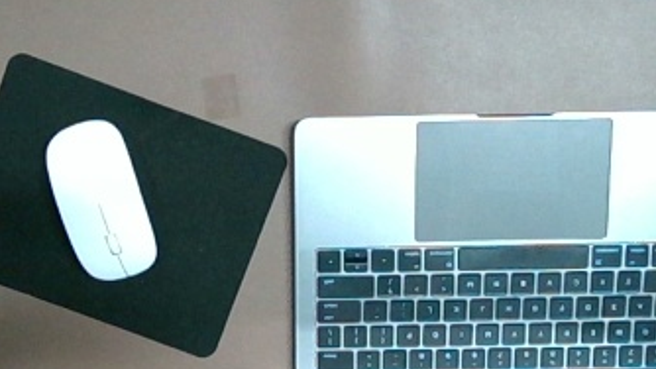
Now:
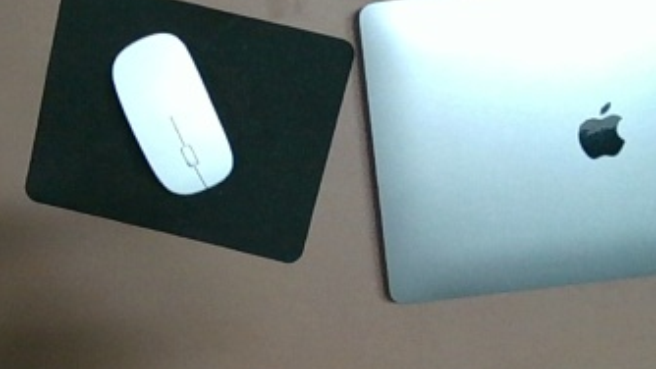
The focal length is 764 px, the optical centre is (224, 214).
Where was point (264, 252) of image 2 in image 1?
[178, 344]
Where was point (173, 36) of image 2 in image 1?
[111, 124]
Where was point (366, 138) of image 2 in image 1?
[290, 246]
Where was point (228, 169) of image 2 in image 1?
[151, 261]
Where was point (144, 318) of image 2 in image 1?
out of view
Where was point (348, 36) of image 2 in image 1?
[283, 146]
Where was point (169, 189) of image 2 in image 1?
[90, 273]
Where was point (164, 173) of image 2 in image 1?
[86, 257]
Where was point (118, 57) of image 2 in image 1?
[54, 138]
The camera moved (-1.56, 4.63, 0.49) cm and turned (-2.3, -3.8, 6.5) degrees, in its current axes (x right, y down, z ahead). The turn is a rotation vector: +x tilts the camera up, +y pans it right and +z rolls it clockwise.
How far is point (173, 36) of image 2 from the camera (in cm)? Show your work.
Match in image 1: (111, 124)
Lens distortion: small
With the camera's turn undone = (111, 124) rotated by (2.3, 3.8, -6.5) degrees = (151, 104)
Parallax in y = 104 - 36 = 68 px
Pixels from centre = 104 - 214 = -110 px
Depth = (focal length × move down - pixels from centre × move ahead) / parallax = (764 × 4.63 - (-110) × 0.49) / 68 = (3537.32 - (-53.9)) / 68 = 3591.22 / 68 = 52.8 cm
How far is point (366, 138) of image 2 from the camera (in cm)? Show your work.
Match in image 1: (290, 246)
Lens distortion: small
With the camera's turn undone = (290, 246) rotated by (2.3, 3.8, -6.5) degrees = (343, 205)
Parallax in y = 205 - 138 = 67 px
Pixels from centre = 205 - 214 = -9 px
Depth = (focal length × move down - pixels from centre × move ahead) / parallax = (764 × 4.63 - (-9) × 0.49) / 67 = (3537.32 - (-4.41)) / 67 = 3541.73 / 67 = 52.9 cm
